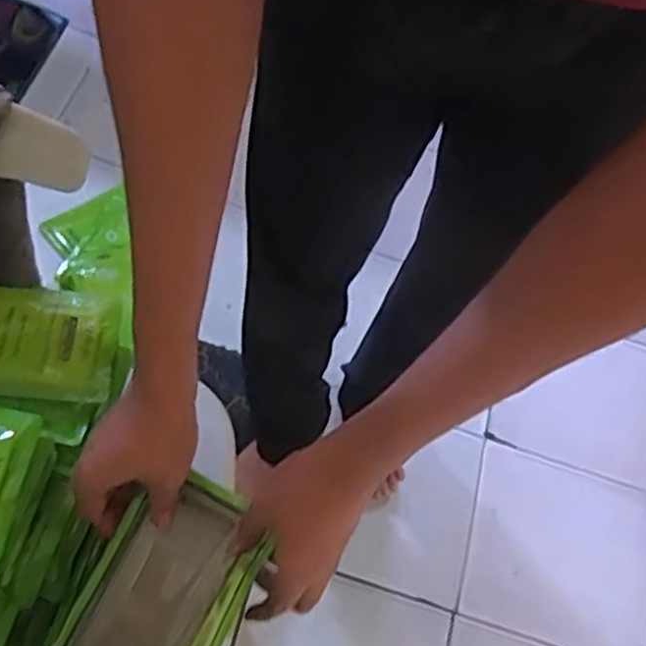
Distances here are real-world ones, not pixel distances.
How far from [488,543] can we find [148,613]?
77.9 centimetres

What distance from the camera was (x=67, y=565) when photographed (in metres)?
0.579

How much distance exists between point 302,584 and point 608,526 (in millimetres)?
888

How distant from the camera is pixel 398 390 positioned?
44.7 cm

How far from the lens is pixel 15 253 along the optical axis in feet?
2.300

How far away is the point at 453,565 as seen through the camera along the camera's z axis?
3.857 feet

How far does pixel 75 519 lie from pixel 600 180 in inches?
17.37

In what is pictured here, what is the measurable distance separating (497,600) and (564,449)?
0.918ft

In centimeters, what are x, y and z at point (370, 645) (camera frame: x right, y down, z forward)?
(6.9, 47.3, 111.0)

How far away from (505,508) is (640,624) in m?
0.256

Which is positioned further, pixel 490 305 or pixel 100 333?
pixel 100 333

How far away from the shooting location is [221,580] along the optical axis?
21.60 inches

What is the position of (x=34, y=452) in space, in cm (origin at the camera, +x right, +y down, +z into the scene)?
(-21.3, 9.6, 55.6)

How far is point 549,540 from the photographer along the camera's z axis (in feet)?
3.999

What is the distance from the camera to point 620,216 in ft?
1.200

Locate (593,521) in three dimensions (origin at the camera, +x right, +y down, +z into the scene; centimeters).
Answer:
(42.2, 31.7, 124.4)

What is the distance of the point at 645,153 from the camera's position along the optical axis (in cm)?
36.3

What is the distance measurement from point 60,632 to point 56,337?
0.766ft

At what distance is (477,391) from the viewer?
1.385 feet
